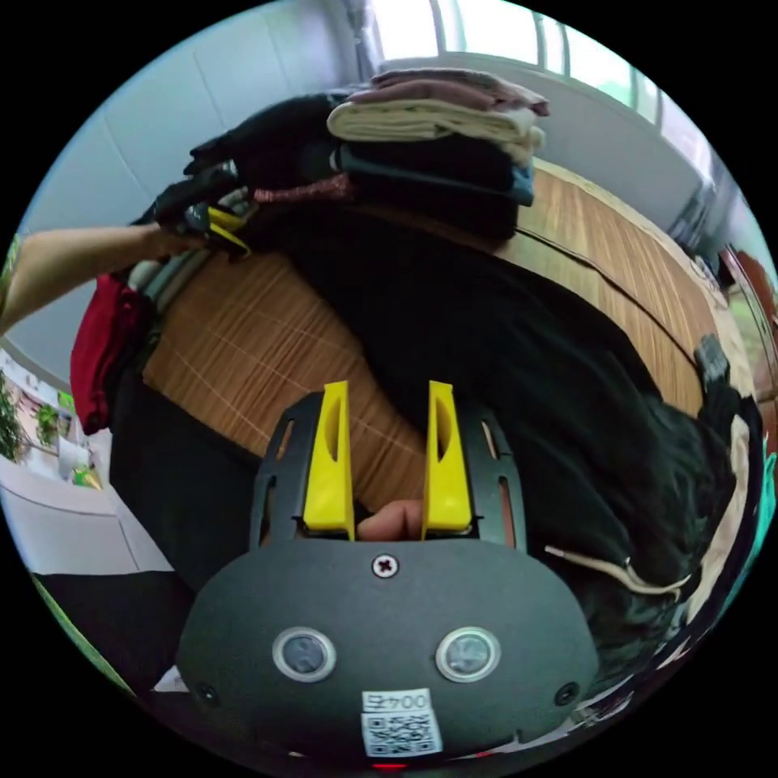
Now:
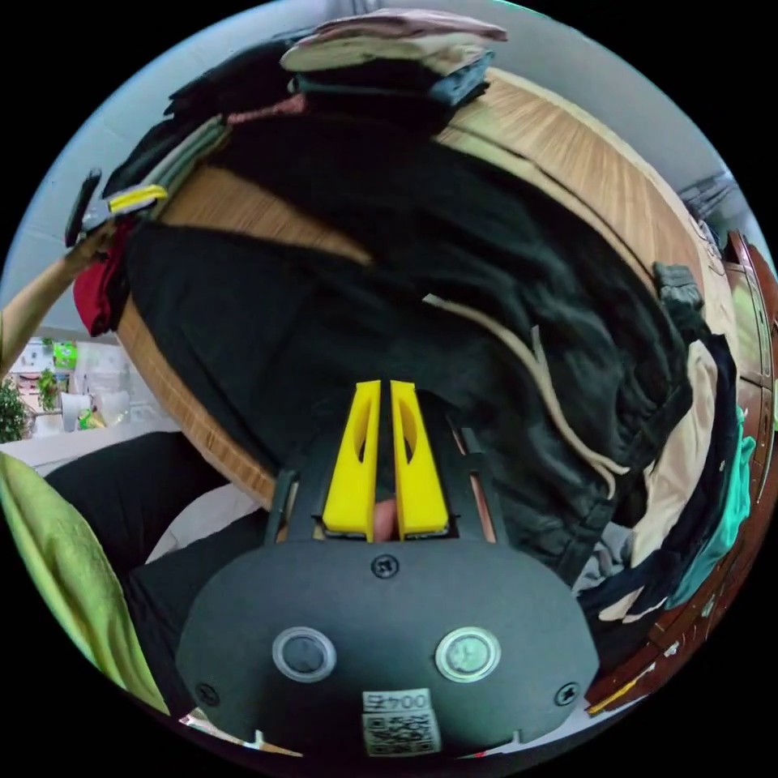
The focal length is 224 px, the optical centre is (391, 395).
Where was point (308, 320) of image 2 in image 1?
hidden
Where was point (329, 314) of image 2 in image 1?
hidden
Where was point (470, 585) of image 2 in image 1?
on the gripper
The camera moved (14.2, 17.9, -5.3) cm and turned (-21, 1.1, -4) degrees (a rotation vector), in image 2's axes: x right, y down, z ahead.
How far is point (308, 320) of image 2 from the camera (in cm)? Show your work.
Same point in image 1: hidden, so can't triangulate
Estimated depth ≈ 26.8 cm
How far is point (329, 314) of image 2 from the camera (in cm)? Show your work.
Same point in image 1: hidden, so can't triangulate
Estimated depth ≈ 26.7 cm
